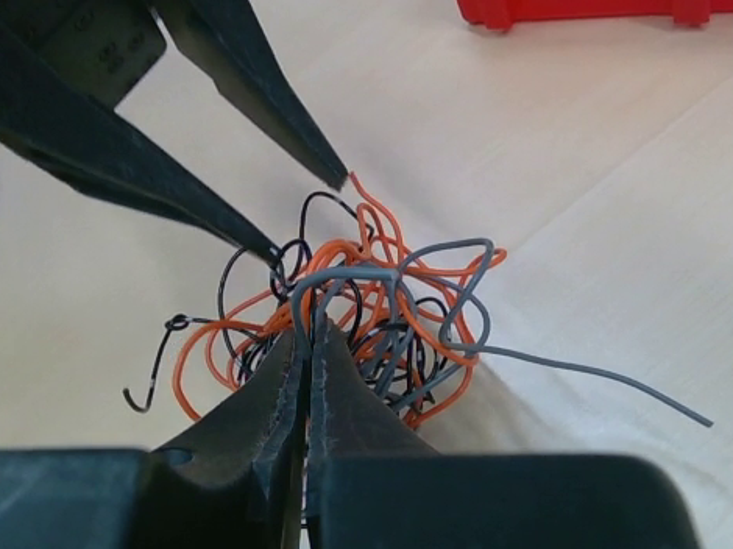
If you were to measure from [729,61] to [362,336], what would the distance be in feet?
0.65

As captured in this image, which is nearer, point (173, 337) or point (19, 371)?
point (173, 337)

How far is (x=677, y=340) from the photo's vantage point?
0.21 metres

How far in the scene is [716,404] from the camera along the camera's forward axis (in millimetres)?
194

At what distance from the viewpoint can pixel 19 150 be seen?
0.508 feet

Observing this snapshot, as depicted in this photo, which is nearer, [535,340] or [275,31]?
[535,340]

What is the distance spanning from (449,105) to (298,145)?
0.462 feet

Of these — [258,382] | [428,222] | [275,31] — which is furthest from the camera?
[275,31]

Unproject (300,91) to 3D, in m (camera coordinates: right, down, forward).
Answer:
(-0.041, -0.112, 0.374)

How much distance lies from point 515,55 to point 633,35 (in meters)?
0.06

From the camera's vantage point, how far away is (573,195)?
10.02 inches

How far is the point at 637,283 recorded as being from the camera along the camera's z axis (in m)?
0.23

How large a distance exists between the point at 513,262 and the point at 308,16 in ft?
0.85

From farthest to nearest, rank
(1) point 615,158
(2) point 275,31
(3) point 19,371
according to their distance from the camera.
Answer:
(2) point 275,31, (3) point 19,371, (1) point 615,158

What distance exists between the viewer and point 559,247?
24.5 cm

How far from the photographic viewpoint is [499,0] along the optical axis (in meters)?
0.30

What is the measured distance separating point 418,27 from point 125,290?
227 mm

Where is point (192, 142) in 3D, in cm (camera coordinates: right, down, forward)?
(-11.3, -8.5, 39.2)

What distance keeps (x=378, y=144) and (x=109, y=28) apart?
162 mm

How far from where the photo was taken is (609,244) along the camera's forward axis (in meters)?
0.24

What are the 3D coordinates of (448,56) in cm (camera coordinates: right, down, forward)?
(4.4, -11.8, 33.3)

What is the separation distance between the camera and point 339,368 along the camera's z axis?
4.41 inches
